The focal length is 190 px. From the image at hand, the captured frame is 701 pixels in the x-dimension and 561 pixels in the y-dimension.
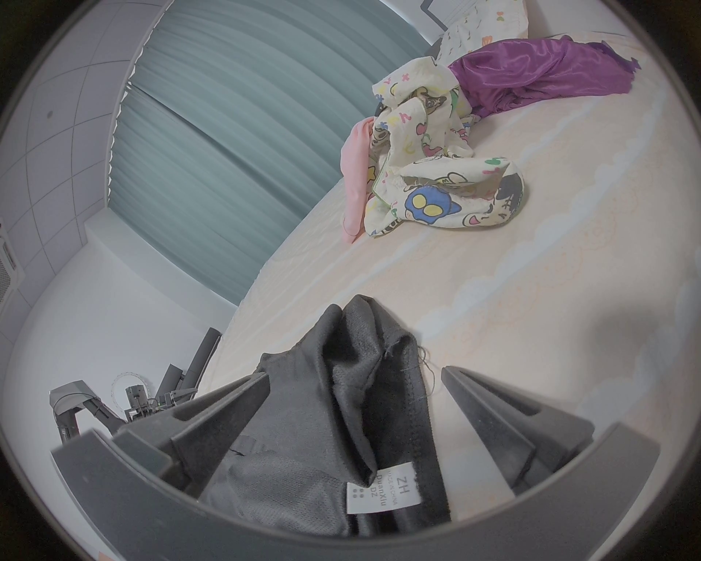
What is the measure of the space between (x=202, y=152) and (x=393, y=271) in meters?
1.95

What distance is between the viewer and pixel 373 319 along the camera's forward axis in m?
0.12

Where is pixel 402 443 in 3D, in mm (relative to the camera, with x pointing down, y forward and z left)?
(73, 67, -24)

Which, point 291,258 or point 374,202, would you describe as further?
point 291,258

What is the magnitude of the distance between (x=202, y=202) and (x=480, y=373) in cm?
215.9

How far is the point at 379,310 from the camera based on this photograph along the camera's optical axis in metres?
0.13

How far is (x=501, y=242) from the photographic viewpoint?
91 millimetres

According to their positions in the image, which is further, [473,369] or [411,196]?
[411,196]

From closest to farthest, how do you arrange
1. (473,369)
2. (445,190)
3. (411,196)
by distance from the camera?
(473,369) → (445,190) → (411,196)

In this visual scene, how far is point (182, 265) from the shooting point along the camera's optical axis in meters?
1.89

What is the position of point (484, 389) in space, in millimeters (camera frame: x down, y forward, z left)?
(40, 54, -49)

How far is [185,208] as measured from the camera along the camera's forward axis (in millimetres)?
1440

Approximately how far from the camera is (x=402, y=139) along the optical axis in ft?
0.46

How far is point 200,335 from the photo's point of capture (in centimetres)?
186.5

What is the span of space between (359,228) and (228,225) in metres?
1.92

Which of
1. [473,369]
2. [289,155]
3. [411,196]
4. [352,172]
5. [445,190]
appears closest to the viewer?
[473,369]

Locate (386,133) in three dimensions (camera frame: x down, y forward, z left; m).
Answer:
(-0.143, 0.153, -0.035)

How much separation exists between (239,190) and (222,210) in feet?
0.96

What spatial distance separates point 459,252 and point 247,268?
2270mm

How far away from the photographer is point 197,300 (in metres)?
1.95

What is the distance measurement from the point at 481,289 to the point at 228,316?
2.72m

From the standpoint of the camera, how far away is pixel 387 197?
18.8 cm

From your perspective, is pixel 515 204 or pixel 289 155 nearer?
pixel 515 204
